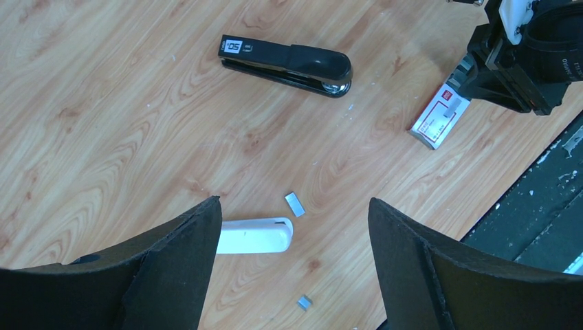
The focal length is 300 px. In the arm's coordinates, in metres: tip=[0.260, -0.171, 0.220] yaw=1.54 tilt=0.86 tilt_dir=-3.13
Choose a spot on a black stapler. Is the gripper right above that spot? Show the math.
Black stapler: at (309, 68)
Where the gripper would land: (300, 176)
Gap right in the image: about 0.007 m
Gap up in the image: about 0.110 m
Image right, in the arm's axes = (cos(yaw), sin(yaw)) = (cos(1.54), sin(1.54)) = (0.031, 1.000)
Image up, in the arm's axes = (-sin(yaw), cos(yaw)) = (-1.000, 0.031)
Move = gap right * image right + gap up * image up = 0.007 * (0.031, 1.000) + 0.110 * (-1.000, 0.031) = (-0.110, 0.010) m
Goal = tip + move = (0.260, -0.171) + (-0.110, 0.010) = (0.150, -0.161) m
Length of the move = sqrt((-0.110)^2 + 0.010^2) = 0.110 m
Lined up (within 0.02 m)? 0.110 >= 0.02, so no
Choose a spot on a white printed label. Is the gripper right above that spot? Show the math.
White printed label: at (232, 44)
Where the gripper would land: (300, 176)
Gap right in the image: about -0.075 m
Gap up in the image: about 0.142 m
Image right, in the arm's axes = (cos(yaw), sin(yaw)) = (cos(1.54), sin(1.54)) = (0.031, 1.000)
Image up, in the arm's axes = (-sin(yaw), cos(yaw)) = (-1.000, 0.031)
Move = gap right * image right + gap up * image up = -0.075 * (0.031, 1.000) + 0.142 * (-1.000, 0.031) = (-0.144, -0.071) m
Goal = tip + move = (0.260, -0.171) + (-0.144, -0.071) = (0.116, -0.242) m
Length of the move = sqrt((-0.144)^2 + (-0.071)^2) = 0.161 m
Lined up (within 0.02 m)? 0.161 >= 0.02, so no
